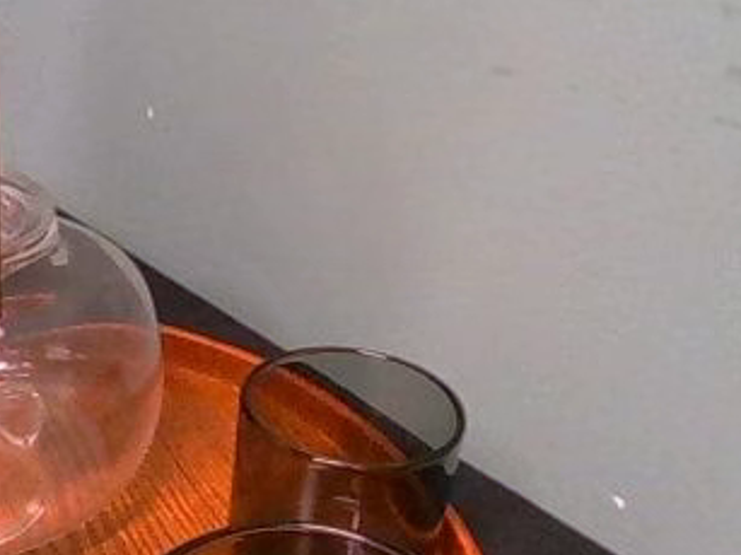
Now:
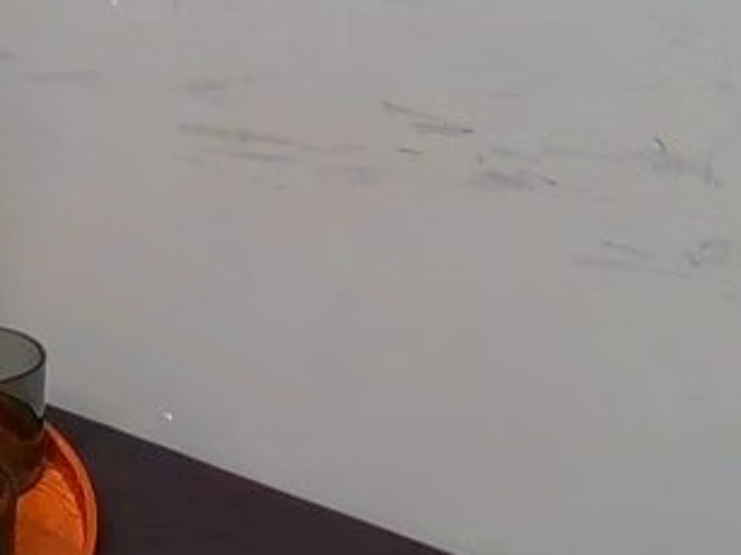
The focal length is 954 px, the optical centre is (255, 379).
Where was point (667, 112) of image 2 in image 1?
out of view
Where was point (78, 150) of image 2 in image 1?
[543, 98]
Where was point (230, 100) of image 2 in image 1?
out of view
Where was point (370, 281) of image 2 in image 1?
out of view
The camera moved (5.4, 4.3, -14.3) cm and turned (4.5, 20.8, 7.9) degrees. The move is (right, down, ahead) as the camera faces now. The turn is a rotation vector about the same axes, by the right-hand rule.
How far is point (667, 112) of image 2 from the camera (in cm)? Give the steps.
Match in image 1: out of view, so can't triangulate
Depth ≈ 35.1 cm
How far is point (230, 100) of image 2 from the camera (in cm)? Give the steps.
Match in image 1: out of view, so can't triangulate
Depth ≈ 43.4 cm
